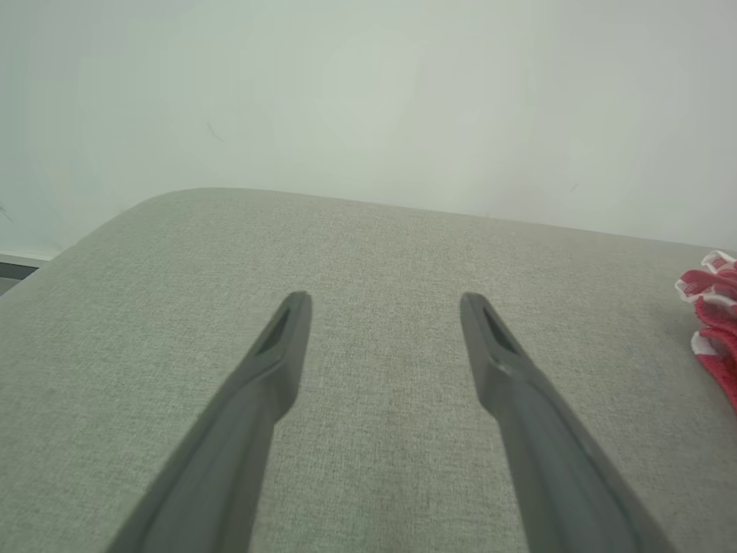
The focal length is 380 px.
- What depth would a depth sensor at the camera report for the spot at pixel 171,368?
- roughly 21.8 cm
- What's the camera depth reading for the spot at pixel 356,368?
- roughly 22.3 cm
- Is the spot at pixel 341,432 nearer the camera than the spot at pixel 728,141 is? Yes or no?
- yes
